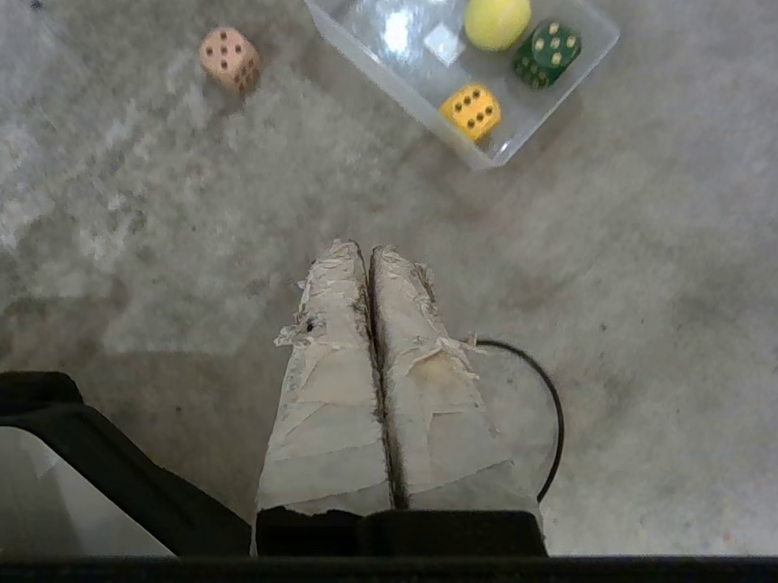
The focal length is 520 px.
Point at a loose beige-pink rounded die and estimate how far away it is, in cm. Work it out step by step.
Location: (229, 57)
Opposite edges: (204, 38), (256, 79)
Span in the image = sqrt((256 - 204)**2 + (79 - 38)**2) = 66 px
True span ~ 6.7 cm
Distance from the camera = focal length * true span / span in the image = 520 * 6.7 / 66 = 52.8 cm
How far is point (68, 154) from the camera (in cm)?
60.3
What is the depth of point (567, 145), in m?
0.573
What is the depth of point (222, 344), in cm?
59.2
